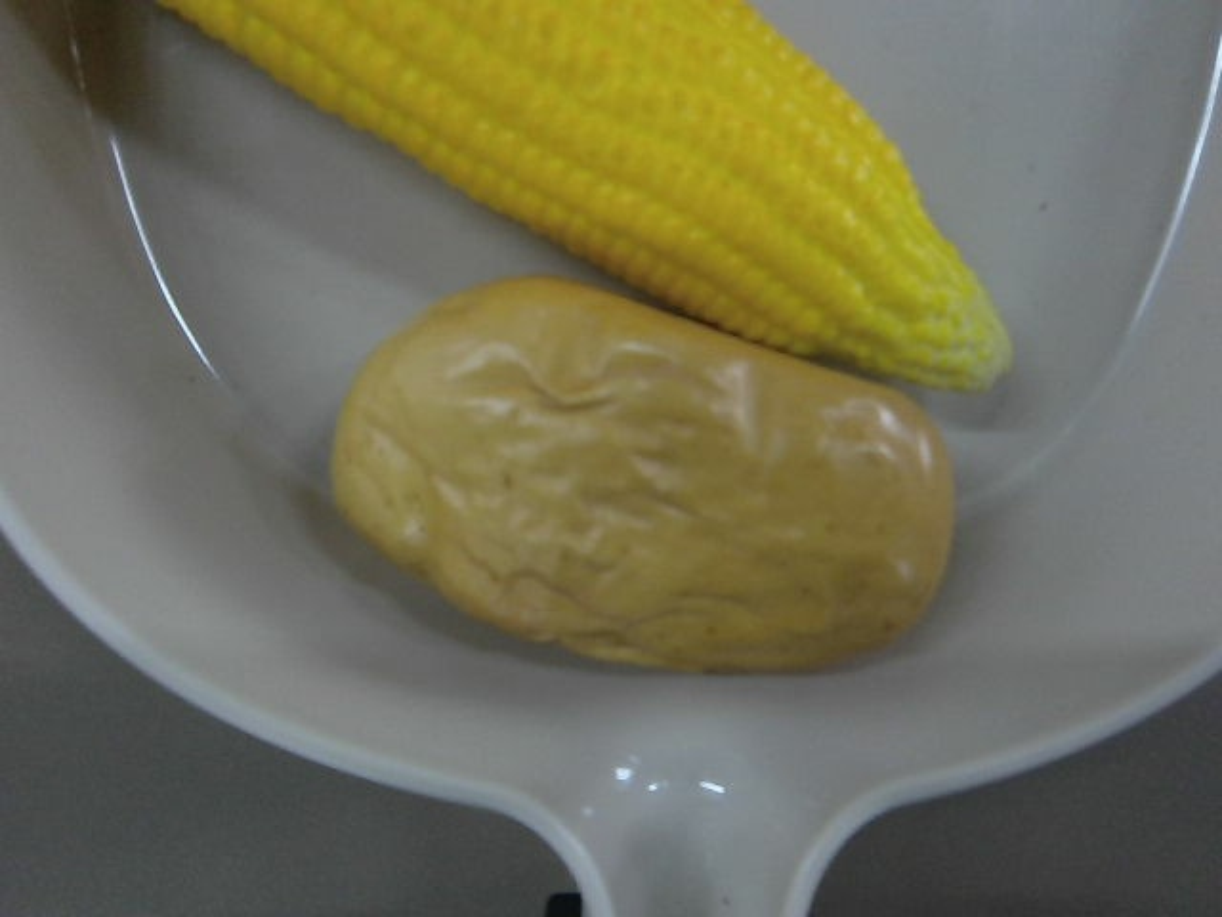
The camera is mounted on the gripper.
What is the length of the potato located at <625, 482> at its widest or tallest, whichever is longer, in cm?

Probably 9.6 cm.

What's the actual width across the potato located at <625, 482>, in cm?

Approximately 5.3 cm.

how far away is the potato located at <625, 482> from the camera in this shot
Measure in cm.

The depth is 12.9 cm.

